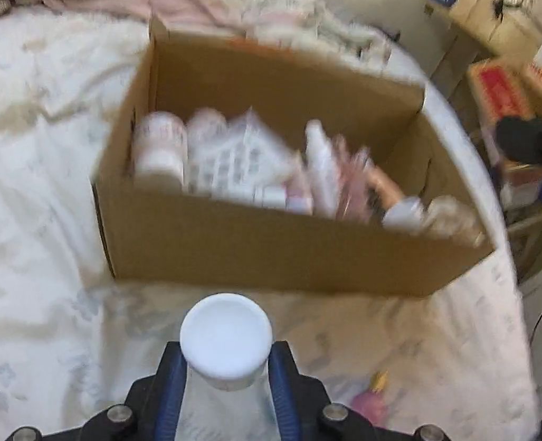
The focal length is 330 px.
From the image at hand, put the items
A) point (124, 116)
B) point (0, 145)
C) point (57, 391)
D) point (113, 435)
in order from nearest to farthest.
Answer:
1. point (113, 435)
2. point (57, 391)
3. point (124, 116)
4. point (0, 145)

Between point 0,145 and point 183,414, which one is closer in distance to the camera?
point 183,414

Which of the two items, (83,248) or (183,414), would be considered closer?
(183,414)

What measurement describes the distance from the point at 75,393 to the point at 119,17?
0.621 m

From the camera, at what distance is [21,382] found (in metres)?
0.130

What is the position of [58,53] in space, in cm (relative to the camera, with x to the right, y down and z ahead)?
(-29.1, -25.7, 35.2)

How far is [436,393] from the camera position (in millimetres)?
224

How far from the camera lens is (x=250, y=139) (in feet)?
0.810

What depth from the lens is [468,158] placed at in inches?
19.61

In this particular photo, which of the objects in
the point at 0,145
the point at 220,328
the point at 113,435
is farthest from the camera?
the point at 0,145

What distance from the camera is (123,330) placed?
6.96 inches

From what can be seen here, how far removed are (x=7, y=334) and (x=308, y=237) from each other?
0.656 ft

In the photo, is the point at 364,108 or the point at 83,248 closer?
the point at 83,248

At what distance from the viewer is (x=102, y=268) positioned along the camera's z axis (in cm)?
19.3

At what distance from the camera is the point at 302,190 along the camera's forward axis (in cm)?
23.7

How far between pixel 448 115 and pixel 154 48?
0.607 m

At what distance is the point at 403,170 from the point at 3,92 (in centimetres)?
48.5

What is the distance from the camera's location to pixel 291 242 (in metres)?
0.194

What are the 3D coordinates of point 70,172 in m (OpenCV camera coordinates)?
(-0.168, -0.046, 0.238)

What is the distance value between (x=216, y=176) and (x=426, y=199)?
0.218 meters

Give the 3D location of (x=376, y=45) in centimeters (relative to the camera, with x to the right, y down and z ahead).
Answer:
(22.6, -36.6, 58.2)

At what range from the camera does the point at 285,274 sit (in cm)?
22.4

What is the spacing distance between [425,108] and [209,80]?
0.465m
